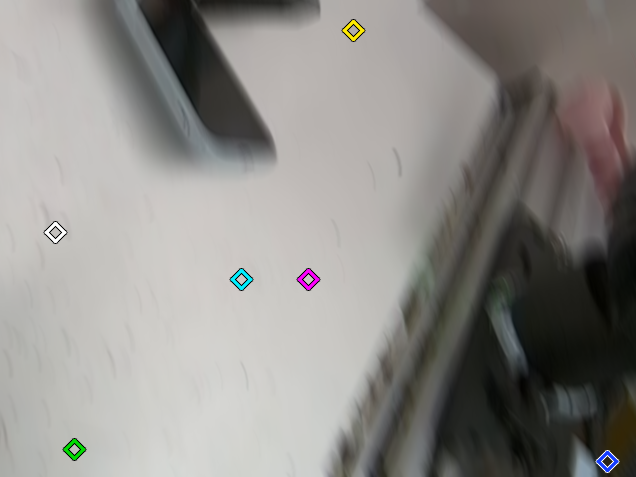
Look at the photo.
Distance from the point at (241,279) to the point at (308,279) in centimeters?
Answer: approximately 4.3cm
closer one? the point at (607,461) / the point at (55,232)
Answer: the point at (55,232)
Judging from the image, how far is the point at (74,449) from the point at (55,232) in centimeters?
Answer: approximately 8.4cm
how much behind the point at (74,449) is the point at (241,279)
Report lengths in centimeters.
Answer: approximately 8.3cm
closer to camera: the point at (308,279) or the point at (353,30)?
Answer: the point at (308,279)
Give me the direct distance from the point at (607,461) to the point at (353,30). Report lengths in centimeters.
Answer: approximately 30.3cm
